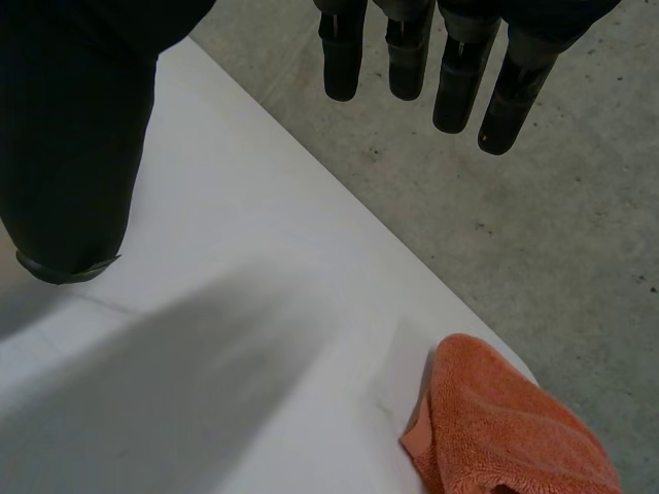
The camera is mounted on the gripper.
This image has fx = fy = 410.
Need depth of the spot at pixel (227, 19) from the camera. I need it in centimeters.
Somewhere near 69.0cm.

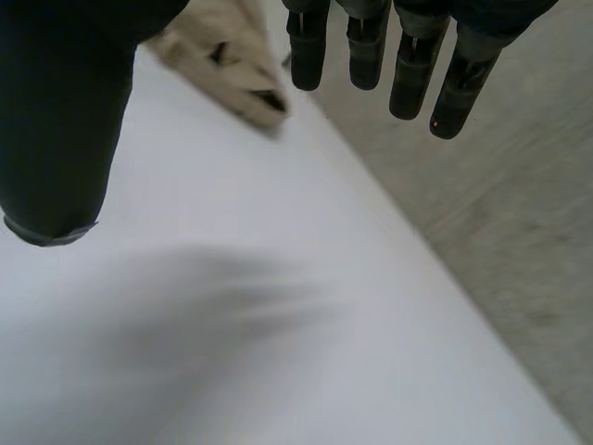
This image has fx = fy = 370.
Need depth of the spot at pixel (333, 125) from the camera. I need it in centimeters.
Somewhere near 82.6cm.

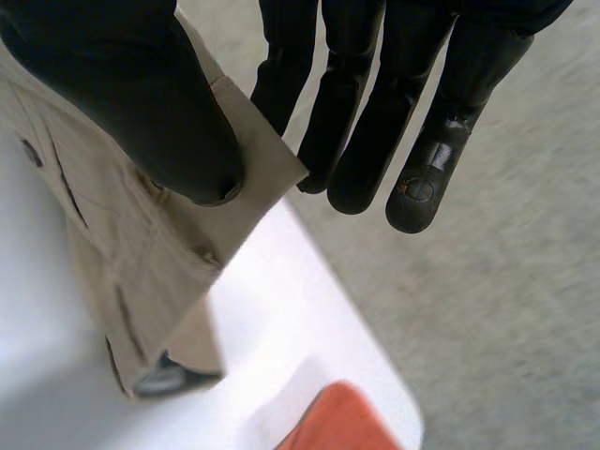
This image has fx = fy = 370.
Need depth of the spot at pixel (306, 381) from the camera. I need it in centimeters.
Somewhere near 50.3cm.

